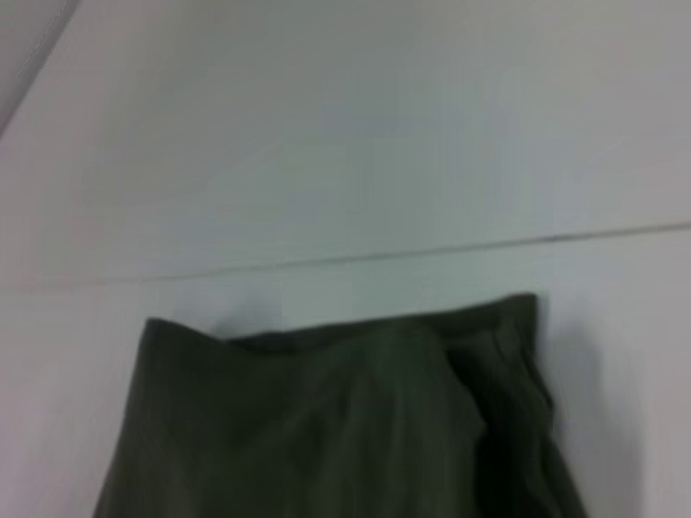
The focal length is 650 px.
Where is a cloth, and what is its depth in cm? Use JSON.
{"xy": [406, 416], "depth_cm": 28.6}
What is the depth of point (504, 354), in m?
0.296
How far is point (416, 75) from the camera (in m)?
0.484
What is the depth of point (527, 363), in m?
0.299
